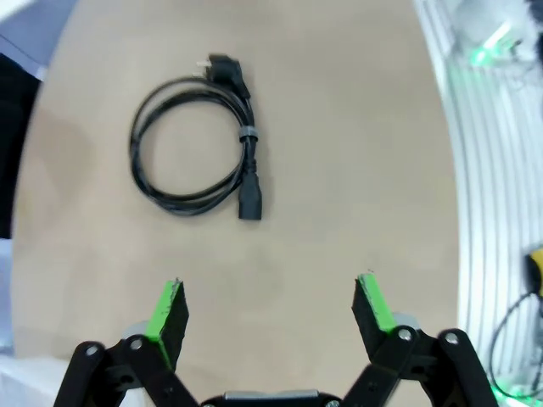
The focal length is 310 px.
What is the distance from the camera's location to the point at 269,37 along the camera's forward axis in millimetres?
351

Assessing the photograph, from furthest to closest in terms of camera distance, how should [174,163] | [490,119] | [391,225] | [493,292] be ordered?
[490,119] → [493,292] → [174,163] → [391,225]

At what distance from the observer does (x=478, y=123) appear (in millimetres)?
458

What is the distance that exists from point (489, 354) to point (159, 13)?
2.526 feet

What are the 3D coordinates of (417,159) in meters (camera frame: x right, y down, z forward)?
(0.163, -0.054, 0.311)

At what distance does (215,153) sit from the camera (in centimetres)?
32.9

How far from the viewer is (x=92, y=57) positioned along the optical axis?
1.225ft

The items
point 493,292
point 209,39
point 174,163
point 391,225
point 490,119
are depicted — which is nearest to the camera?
point 391,225

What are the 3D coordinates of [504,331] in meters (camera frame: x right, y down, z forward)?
(0.408, 0.213, 0.394)

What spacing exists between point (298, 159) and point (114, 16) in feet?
1.281

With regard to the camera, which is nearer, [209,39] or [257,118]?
[257,118]

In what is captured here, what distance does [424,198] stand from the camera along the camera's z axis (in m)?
0.304

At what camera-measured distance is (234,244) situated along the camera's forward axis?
12.29 inches

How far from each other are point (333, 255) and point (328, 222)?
0.111ft

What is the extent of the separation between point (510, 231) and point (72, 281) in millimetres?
678

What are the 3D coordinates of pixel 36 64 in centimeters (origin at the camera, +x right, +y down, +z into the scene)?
(-152.5, -93.9, 142.5)

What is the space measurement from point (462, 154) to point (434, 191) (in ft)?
0.730

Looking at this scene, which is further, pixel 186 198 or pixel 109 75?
pixel 109 75

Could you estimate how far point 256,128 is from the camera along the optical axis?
32.6cm

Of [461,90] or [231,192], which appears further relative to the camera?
[461,90]

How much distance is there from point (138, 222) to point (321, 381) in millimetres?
263

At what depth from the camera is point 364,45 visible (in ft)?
1.114

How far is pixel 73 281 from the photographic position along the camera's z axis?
1.050 feet
